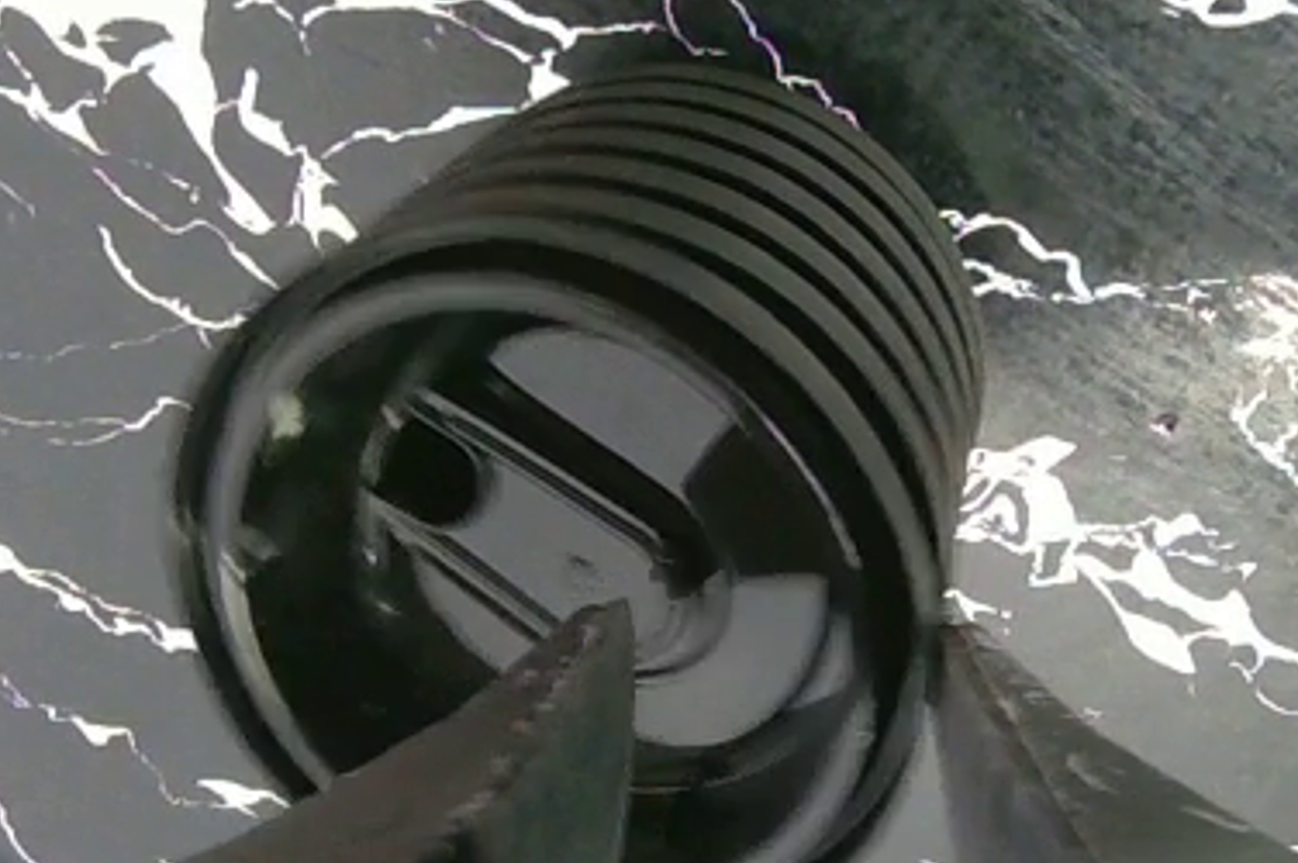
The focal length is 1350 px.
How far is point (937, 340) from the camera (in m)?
0.174
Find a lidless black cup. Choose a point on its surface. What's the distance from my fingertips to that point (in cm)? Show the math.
Where the fingertips would meet: pixel (788, 646), depth ≈ 14.9 cm
Lidless black cup: pixel (650, 357), depth ≈ 13.4 cm
Ahead = object depth − fingertip depth = 13.4 − 14.9 = -1.5 cm
Right of the fingertips ≈ -1.3 cm
Down from the fingertips ≈ -3.1 cm
Distance = √(ahead² + right² + down²) = √((-1.5)² + (-1.3)² + (-3.1)²) = 3.7 cm
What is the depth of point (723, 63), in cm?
20.7
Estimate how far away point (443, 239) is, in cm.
13.8
